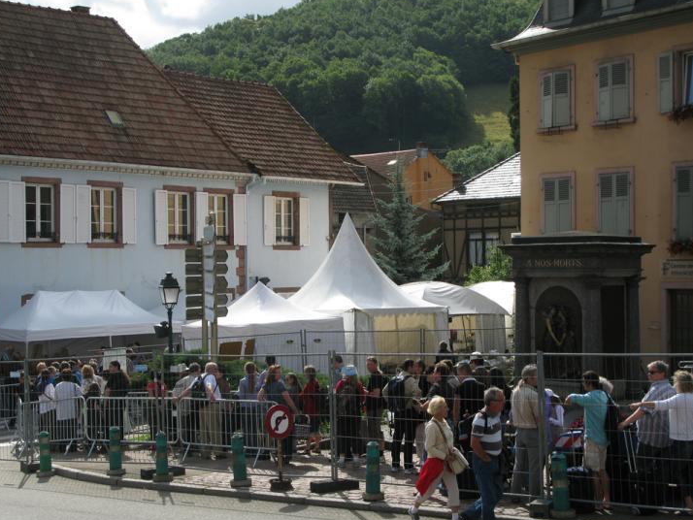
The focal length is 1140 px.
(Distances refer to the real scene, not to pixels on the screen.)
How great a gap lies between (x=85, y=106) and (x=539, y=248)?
1759 cm

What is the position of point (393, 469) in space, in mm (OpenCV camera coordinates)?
(666, 2960, 16095)

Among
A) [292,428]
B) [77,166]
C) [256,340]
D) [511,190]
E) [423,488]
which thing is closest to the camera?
[423,488]

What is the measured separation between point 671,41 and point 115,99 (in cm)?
1722

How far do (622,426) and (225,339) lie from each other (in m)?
14.8

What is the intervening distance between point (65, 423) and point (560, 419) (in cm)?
949

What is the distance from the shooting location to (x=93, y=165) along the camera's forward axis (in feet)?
108

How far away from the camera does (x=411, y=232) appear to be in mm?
48200

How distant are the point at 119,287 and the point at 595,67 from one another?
49.7 ft

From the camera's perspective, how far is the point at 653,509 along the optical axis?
12.7 metres

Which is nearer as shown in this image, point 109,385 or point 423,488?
point 423,488

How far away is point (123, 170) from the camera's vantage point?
33879mm

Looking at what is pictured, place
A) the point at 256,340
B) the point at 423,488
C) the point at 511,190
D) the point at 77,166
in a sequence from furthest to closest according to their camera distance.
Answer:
1. the point at 511,190
2. the point at 77,166
3. the point at 256,340
4. the point at 423,488

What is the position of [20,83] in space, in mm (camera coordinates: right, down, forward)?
(-9513, -5146, 33181)

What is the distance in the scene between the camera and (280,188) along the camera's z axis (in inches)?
1528

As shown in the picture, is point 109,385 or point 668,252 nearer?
point 109,385

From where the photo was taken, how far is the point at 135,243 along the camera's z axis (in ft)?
113

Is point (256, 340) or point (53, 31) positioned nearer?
point (256, 340)

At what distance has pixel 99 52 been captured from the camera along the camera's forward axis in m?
37.0

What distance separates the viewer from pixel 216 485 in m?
15.8

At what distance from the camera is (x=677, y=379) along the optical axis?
12.4 meters

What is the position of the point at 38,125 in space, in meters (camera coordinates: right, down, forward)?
(-8.77, -3.82, 32.31)

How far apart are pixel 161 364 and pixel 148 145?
59.4 ft
